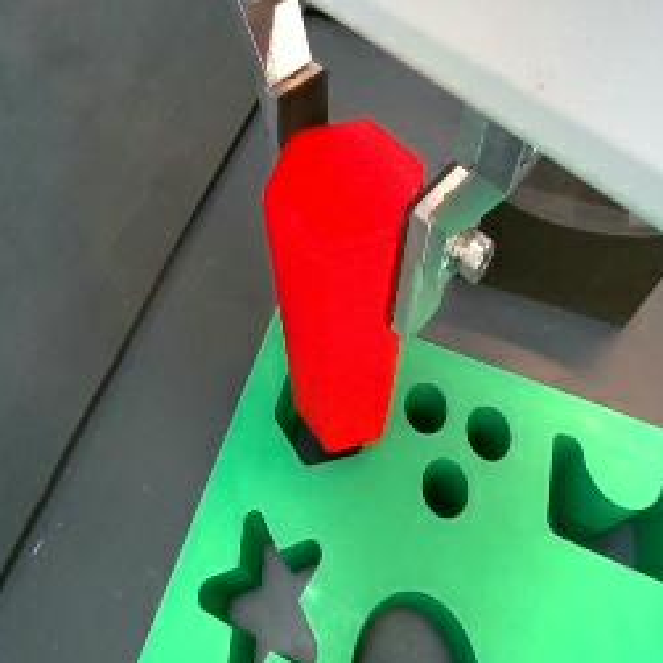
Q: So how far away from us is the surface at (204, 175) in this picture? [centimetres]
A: 34.8 cm.
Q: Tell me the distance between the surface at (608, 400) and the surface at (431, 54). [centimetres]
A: 25.3 cm.
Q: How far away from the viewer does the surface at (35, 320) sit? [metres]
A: 0.254 m.
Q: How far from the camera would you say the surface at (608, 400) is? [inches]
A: 10.3 in.
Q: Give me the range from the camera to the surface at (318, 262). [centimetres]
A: 11.3 cm.
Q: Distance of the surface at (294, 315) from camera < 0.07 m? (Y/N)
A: N.
